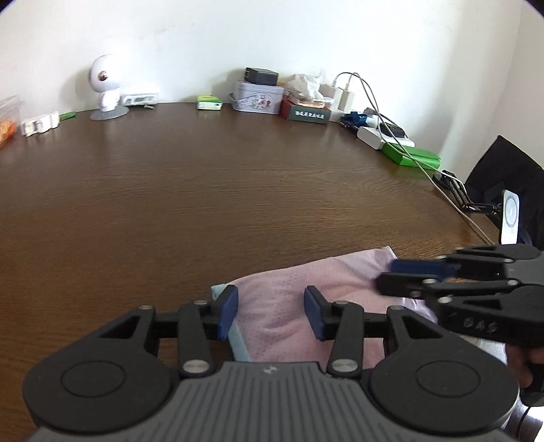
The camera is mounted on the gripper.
[request] which is nearer, point (249,57) or point (439,238)
[reply] Of point (249,57) and point (439,238), the shallower in depth is point (439,238).
[request] Depth of point (228,347) from the viewer?
[reply] From the viewpoint of this photo, point (228,347) is 0.151 m away.
[request] What depth does the camera see point (86,238) at?
[reply] The camera's distance to point (86,238) comes out to 0.195 m.
[request] Give me the depth of point (78,131).
[reply] Relative to the camera, point (78,131) sits at a depth of 0.377 m.
[request] How far from point (86,238) is point (249,57)?
[reply] The distance of point (249,57) from point (86,238) is about 0.540 m.
[request] Is it point (442,133) or point (138,156) that's closer to the camera?
[reply] Between point (442,133) and point (138,156), the one closer to the camera is point (138,156).
